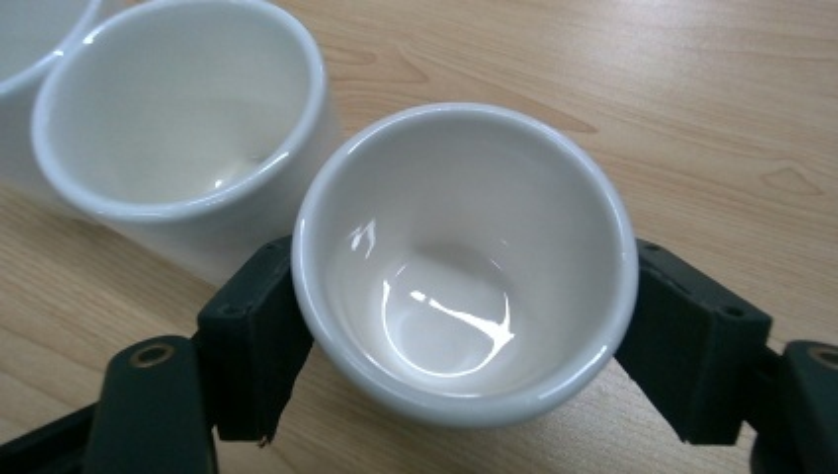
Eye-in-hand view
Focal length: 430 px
depth from camera for the wooden table located at (694, 89)
Report lengths in cm.
18

Width of the small white cup located at (465, 267) please. Report lengths in cm.
5

the depth at the small white cup located at (465, 267), in cm?
10

